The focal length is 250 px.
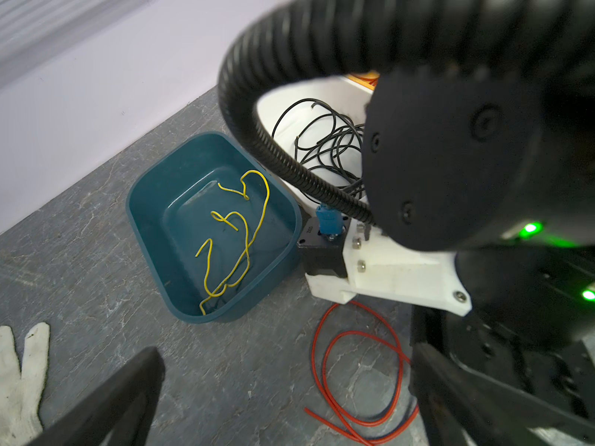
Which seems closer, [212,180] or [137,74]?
[212,180]

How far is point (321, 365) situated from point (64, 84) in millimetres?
597

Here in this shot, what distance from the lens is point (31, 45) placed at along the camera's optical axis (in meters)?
0.373

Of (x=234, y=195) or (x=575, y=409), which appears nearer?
(x=575, y=409)

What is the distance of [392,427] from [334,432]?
1.96 inches

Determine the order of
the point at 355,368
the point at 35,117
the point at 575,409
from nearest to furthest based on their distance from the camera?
the point at 575,409 → the point at 355,368 → the point at 35,117

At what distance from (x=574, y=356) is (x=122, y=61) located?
0.661 m

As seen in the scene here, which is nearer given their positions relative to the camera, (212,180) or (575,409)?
(575,409)

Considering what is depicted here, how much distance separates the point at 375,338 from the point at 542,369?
0.150 metres

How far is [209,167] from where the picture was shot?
1.309 feet

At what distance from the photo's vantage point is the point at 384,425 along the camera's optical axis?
0.729 feet

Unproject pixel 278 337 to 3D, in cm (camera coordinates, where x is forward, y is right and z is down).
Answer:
(27.2, -2.1, 11.5)

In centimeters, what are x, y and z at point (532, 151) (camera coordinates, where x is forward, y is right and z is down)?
(4.6, 4.1, -1.2)

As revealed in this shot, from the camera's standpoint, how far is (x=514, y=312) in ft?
0.381

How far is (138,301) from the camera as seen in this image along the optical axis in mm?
325

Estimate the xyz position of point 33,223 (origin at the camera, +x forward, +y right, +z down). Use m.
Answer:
(0.453, -0.513, 0.001)

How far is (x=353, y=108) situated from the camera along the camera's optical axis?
367 millimetres

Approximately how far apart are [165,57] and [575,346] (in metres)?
0.655

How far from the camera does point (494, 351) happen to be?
0.118m

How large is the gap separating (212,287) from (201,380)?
0.094m

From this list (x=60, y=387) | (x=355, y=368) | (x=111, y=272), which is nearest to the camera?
(x=355, y=368)

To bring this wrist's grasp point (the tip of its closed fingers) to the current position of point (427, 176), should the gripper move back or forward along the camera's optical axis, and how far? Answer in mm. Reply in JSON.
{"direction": "back", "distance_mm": 28}

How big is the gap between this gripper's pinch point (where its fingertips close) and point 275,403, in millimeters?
188

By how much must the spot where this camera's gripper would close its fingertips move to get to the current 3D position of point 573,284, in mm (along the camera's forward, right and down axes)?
(5, 108, -28)

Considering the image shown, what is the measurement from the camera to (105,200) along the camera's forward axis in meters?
0.440

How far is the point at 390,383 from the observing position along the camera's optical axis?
23.6 cm

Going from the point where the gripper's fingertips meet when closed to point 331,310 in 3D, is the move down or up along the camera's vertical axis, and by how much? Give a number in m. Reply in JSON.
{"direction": "down", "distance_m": 0.038}
